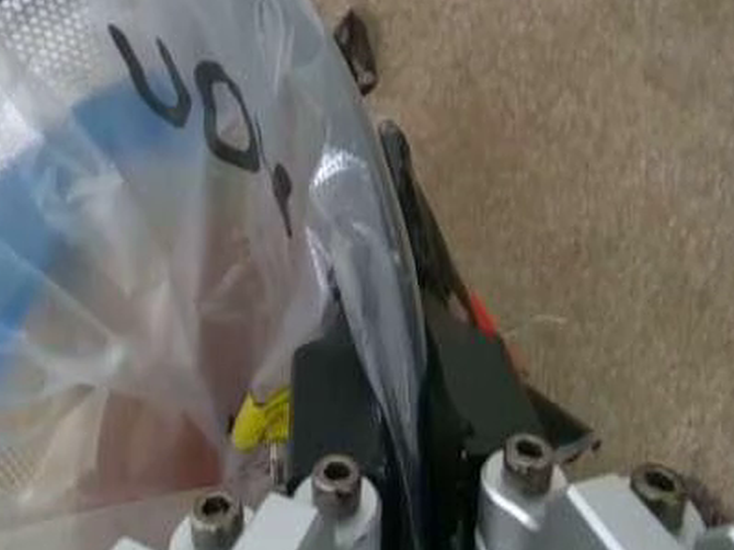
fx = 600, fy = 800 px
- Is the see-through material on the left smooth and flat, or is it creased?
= It is creased, with many visible wrinkles and folds.
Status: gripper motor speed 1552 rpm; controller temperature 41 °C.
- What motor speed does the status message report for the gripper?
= The reported gripper motor speed is 1552 rpm.
- Which one's nearer, point (729,271) or the spot near (103,241)?
= spot near (103,241)
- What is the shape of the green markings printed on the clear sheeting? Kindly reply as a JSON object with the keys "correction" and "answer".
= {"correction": "The markings are black, not green.", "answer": "They are curved, letter-like strokes, including a U-like shape and a closed loop."}
- Assess if point (80,6) is at a larger distance from the camera than point (659,45).
= no
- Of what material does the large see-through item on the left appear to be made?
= It appears to be made of thin, flexible plastic.
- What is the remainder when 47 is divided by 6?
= The remainder is 5.
